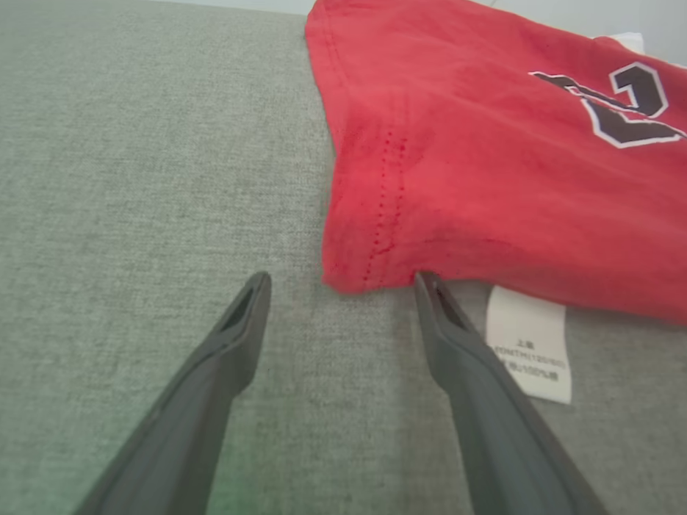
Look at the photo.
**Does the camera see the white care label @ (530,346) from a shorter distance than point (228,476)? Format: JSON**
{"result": false}

